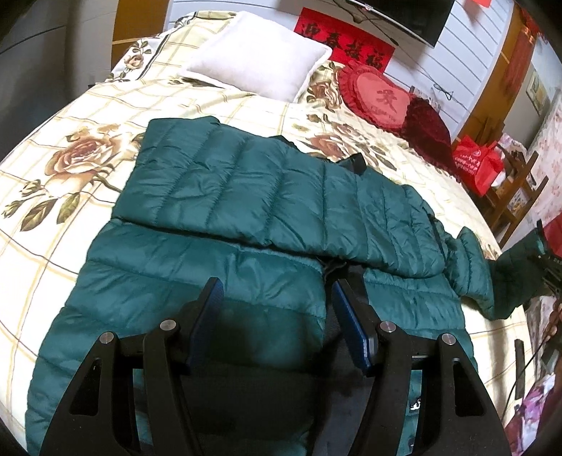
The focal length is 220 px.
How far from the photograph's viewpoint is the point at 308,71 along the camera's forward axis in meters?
0.622

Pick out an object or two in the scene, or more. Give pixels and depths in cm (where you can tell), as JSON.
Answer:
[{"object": "wooden chair", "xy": [509, 197]}, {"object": "green puffer jacket", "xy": [243, 218], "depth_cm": 18.2}]

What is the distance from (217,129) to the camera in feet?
0.846

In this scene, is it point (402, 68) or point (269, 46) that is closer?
point (269, 46)

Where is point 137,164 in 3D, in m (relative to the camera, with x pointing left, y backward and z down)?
(0.151, -0.193, -0.068)

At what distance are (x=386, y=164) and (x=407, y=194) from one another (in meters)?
0.185

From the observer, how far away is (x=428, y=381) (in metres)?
0.053

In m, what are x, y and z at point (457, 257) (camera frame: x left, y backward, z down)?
(-0.262, -0.249, 0.043)

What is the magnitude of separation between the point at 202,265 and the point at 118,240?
0.080 meters

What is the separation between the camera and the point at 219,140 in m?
0.240

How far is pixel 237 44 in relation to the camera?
1.688ft

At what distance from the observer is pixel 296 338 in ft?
0.486

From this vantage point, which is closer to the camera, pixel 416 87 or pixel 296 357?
pixel 296 357

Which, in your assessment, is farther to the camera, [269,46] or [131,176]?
[269,46]

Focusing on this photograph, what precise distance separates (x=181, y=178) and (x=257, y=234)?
0.307 ft

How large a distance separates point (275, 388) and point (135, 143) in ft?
1.158

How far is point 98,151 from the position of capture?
0.817 feet

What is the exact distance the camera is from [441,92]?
2.719 feet
